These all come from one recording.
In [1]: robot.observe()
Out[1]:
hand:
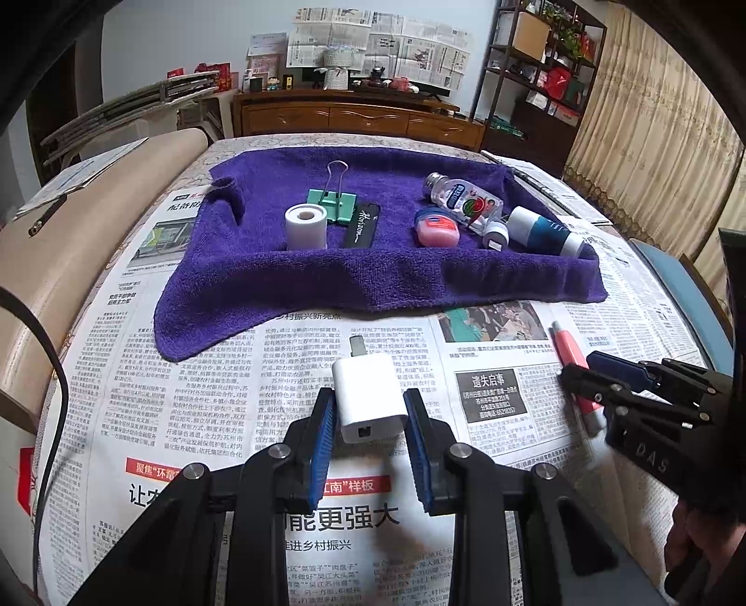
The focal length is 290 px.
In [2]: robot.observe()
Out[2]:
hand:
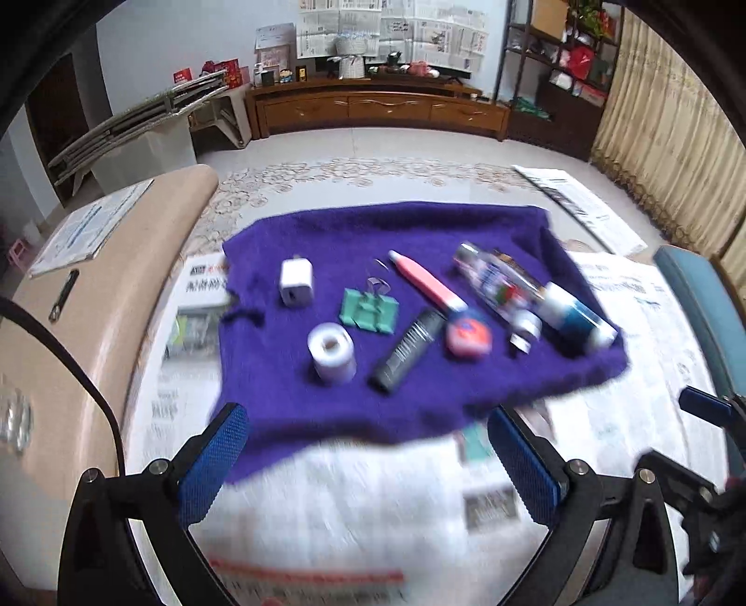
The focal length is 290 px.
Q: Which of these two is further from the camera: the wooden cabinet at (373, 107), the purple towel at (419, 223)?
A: the wooden cabinet
